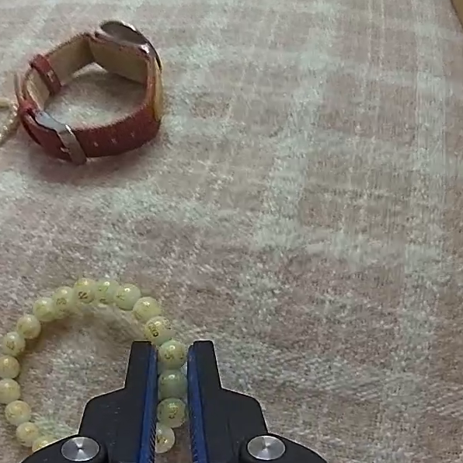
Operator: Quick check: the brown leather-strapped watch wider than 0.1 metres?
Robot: no
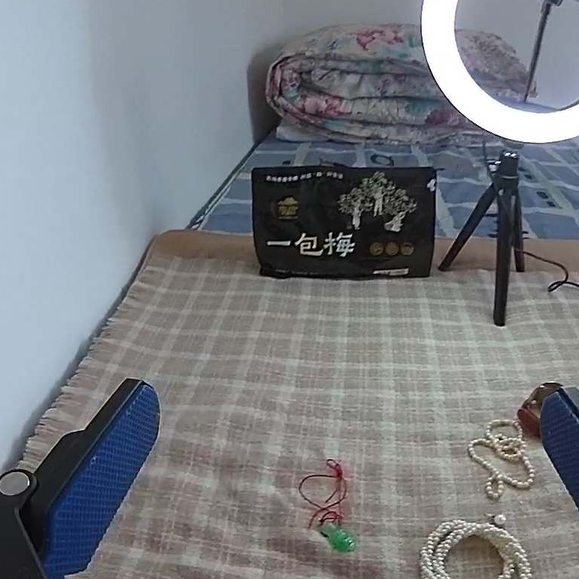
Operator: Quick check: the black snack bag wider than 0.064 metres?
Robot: yes
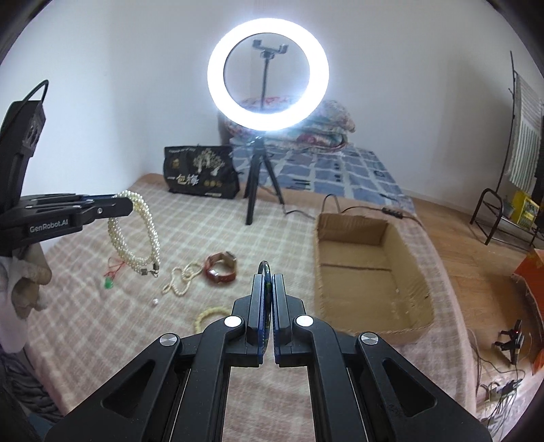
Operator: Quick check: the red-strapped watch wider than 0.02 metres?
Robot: yes
